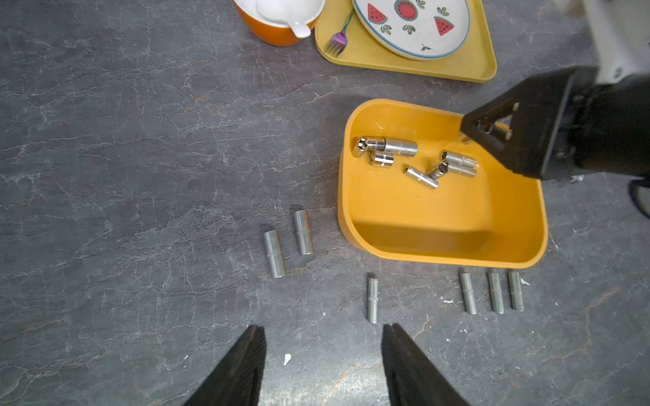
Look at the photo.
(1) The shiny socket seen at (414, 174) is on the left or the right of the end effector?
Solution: Right for the shiny socket seen at (414, 174).
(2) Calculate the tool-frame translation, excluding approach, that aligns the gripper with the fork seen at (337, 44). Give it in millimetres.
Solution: The gripper should go 21 mm to the right and 135 mm up.
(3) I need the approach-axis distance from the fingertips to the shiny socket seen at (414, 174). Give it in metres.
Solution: 0.224 m forward.
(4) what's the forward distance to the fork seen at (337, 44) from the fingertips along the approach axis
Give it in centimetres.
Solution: 33.2 cm from the fingertips.
